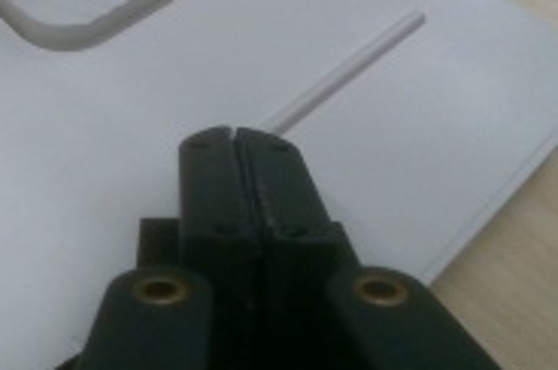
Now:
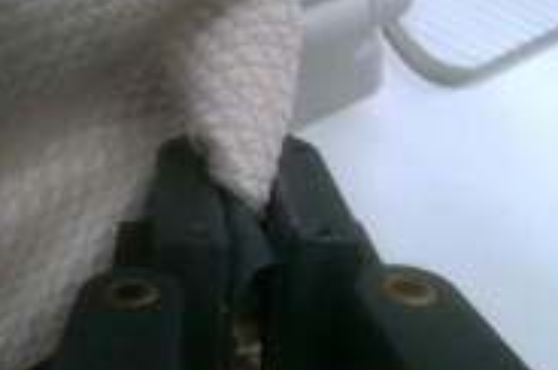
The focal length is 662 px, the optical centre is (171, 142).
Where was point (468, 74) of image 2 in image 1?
[88, 31]
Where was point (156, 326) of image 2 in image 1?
on the gripper
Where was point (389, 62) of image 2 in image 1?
out of view
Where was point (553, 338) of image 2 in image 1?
hidden
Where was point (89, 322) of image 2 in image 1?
on the gripper
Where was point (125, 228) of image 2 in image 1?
on the gripper
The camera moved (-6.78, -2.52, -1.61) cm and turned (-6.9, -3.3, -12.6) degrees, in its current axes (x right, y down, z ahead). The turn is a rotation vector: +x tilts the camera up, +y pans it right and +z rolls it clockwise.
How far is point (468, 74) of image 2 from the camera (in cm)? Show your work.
In image 1: (88, 31)
Lens distortion: small
With the camera's turn undone = (88, 31) rotated by (6.9, 3.3, 12.6) degrees = (160, -64)
Disparity in x = 160 - 468 = -308 px
Pixels from centre = 160 - 171 = -11 px
Depth = (focal length × move right - pixels from centre × move ahead) / disparity = (662 × (-6.78) - (-11) × (-1.61)) / (-308) = (-4488.36 - 17.71) / (-308) = -4506.07 / (-308) = 14.6 cm
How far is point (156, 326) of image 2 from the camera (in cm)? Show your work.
In image 1: it moves with the camera, so can't triangulate
Depth ≈ 6.3 cm
